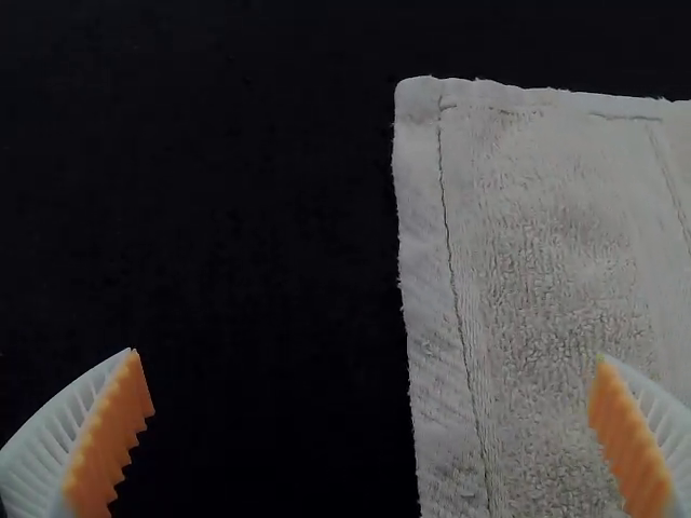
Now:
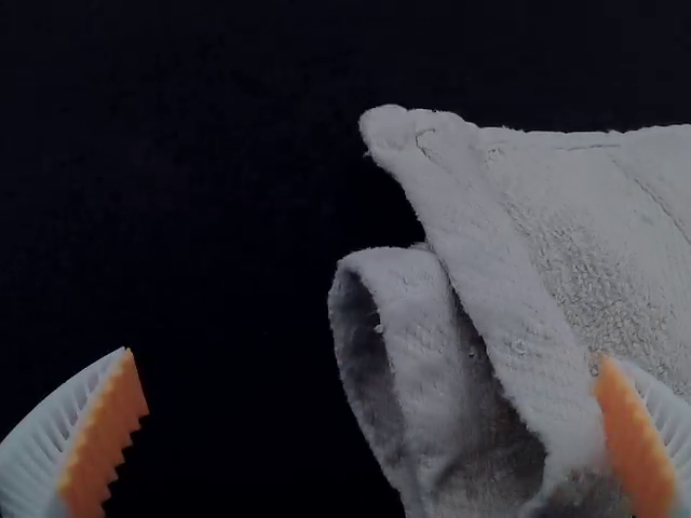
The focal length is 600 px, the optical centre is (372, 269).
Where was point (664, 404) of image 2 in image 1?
moved
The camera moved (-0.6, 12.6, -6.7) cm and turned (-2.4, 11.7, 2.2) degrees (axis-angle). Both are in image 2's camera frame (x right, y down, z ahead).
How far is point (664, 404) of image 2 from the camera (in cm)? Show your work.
Same point in image 1: it moved, so can't triangulate
Estimated depth ≈ 14.2 cm
